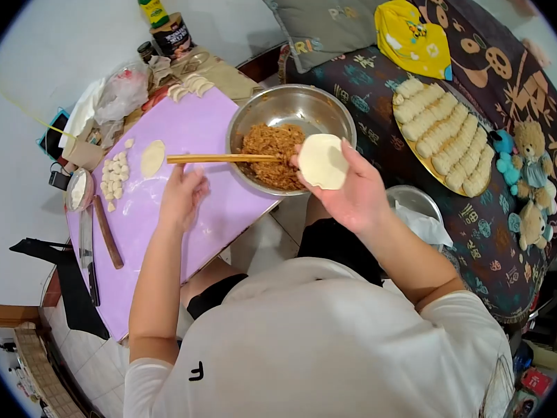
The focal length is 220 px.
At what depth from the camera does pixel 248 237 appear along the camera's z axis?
0.927 m

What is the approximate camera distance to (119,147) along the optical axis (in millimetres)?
509

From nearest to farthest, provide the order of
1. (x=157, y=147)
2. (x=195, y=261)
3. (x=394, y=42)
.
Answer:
(x=195, y=261)
(x=157, y=147)
(x=394, y=42)

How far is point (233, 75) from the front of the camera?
52.5 cm

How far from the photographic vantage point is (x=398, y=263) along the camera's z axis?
0.266m

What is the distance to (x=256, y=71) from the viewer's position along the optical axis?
1.035 metres

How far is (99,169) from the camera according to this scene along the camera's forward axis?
0.495 metres

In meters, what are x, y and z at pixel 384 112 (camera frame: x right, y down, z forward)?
(0.324, -0.296, 0.553)

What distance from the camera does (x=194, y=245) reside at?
1.404 feet

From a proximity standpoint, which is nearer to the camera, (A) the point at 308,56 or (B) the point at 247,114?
(B) the point at 247,114

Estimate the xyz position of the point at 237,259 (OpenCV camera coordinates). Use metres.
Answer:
(-0.184, 0.228, 0.938)

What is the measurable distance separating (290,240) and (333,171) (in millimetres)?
689

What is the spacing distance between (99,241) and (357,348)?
2.177ft

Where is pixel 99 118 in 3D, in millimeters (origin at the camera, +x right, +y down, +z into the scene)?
(-543, -274, 435)

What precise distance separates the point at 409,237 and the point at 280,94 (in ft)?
1.226

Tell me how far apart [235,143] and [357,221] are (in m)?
0.285

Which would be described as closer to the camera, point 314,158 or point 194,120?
point 314,158

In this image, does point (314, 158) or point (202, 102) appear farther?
point (202, 102)

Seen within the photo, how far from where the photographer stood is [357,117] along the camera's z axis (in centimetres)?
64.5

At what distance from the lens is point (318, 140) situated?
0.968 feet

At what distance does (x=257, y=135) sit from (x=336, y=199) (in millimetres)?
221

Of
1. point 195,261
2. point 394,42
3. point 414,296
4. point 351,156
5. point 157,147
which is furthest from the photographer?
point 394,42

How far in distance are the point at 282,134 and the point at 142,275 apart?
0.372 meters
